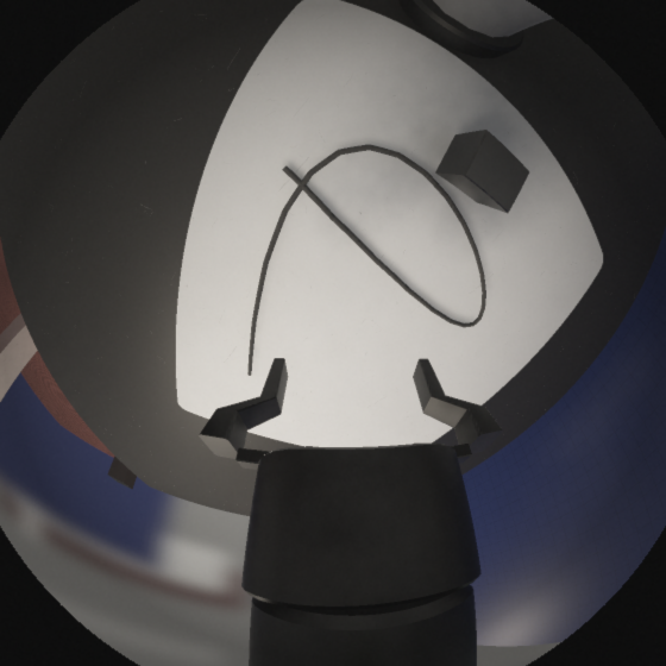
- the block at [483, 169] further from lens than the spot at pixel [283, 438]
- No
- Ranking the spot at pixel [378, 243] and the spot at pixel [466, 315] by distance from the camera, which comes out farther?
- The spot at pixel [466, 315]
- Work out how much farther the spot at pixel [393, 351] lies from the camera than the spot at pixel [413, 214] does. Answer in centimeters. Roughly is fine.
- 7 centimetres
- Could you tell me how far apart the spot at pixel [283, 438] and the block at [483, 169] really are in centimeters? Roughly is fine.
- 36 centimetres
